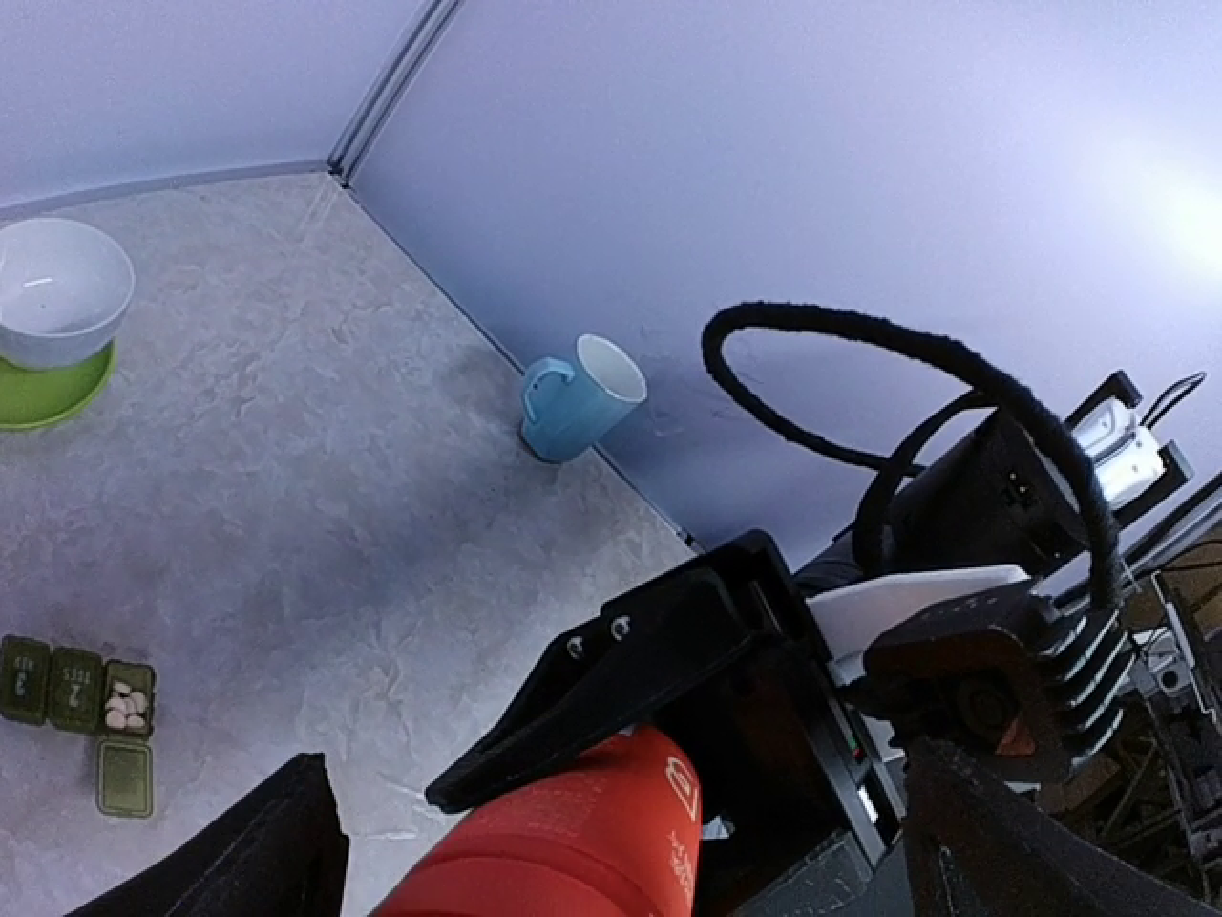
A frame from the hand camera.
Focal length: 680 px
For the white bowl versus the containers, the deeper object is the white bowl.
Based on the photo, the length of the blue mug is estimated at 12.4cm.
The physical width of the blue mug comes out to 8.8cm.
The vector from the white bowl seen at (x=58, y=287) to the blue mug seen at (x=579, y=398) has a length of 43.5cm.
